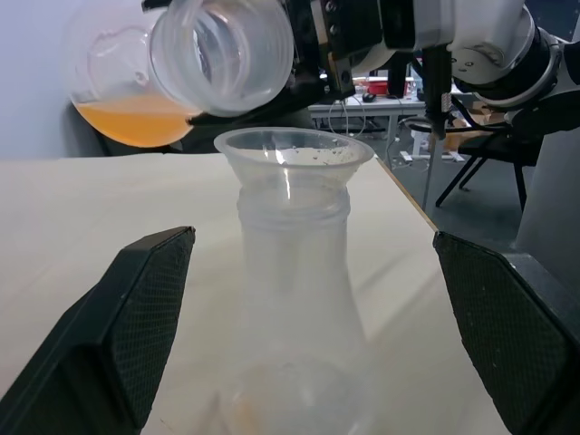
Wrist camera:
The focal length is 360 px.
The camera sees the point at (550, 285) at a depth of 65 millimeters.
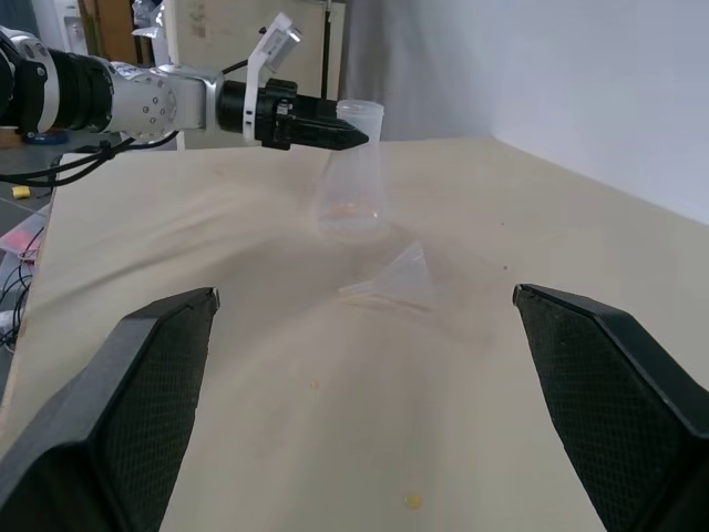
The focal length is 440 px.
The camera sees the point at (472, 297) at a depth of 373 millimeters.
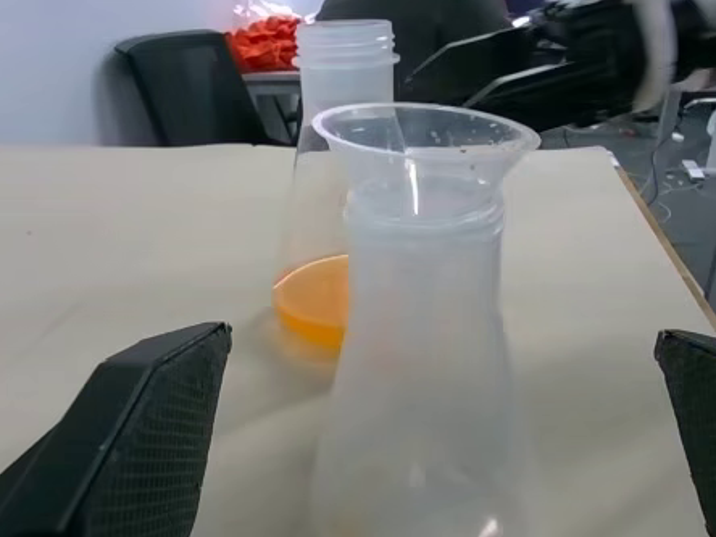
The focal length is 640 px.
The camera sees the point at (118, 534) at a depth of 63 millimeters.
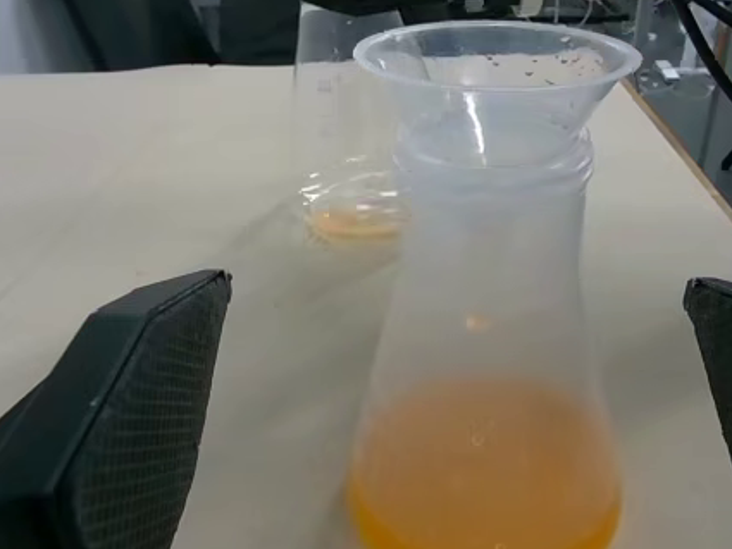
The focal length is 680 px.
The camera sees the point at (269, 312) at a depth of 302 millimeters.
